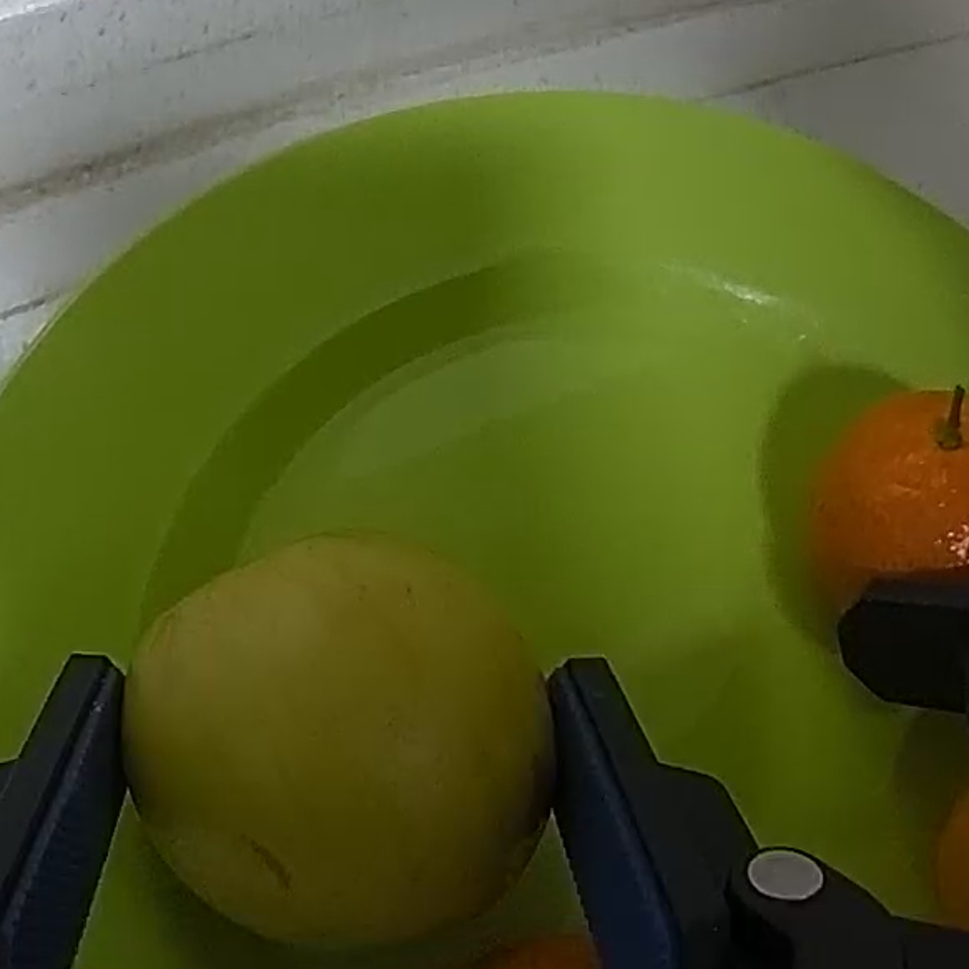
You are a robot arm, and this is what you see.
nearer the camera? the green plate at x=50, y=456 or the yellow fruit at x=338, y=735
the yellow fruit
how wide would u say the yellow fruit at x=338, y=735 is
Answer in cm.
about 4.6 centimeters
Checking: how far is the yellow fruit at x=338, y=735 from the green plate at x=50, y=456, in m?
about 0.072 meters
